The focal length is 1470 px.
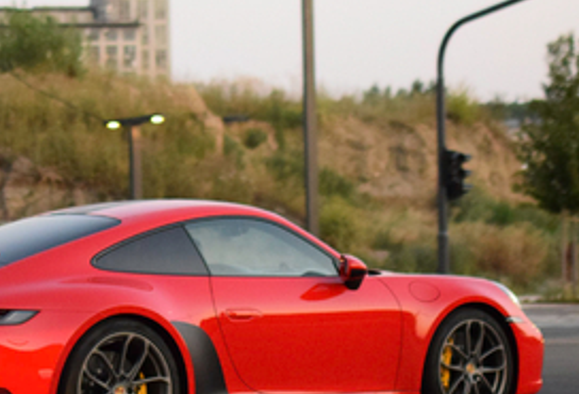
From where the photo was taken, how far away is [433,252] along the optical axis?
45447 millimetres

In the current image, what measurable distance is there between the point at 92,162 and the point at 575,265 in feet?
48.7

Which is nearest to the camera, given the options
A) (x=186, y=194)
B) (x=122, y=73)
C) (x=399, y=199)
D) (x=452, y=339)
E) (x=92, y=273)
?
(x=92, y=273)

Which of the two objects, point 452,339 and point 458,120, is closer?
point 452,339

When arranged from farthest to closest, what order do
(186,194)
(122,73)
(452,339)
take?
1. (122,73)
2. (186,194)
3. (452,339)

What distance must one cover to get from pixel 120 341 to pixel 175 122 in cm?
4217

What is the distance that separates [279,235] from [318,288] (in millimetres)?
406

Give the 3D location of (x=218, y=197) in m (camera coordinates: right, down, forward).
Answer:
(-2.22, 0.00, 45.82)

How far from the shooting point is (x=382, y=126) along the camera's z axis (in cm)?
6910

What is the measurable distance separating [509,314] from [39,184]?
1427 inches

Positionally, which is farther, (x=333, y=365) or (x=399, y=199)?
(x=399, y=199)

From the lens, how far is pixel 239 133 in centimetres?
6107

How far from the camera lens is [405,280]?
9.44 metres

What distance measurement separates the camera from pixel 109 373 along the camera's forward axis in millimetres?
7870

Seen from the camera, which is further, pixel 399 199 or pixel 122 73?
pixel 399 199

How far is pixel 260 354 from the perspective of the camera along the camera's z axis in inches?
335

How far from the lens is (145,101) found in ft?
167

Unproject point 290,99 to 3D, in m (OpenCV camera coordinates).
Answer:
(0.03, -4.23, 64.16)

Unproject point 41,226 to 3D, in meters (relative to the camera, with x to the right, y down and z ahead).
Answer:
(-1.45, 0.17, 8.53)

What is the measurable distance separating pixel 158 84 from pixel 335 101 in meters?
16.7

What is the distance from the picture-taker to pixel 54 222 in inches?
338

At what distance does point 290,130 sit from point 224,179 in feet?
54.2

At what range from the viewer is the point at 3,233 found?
28.0 ft
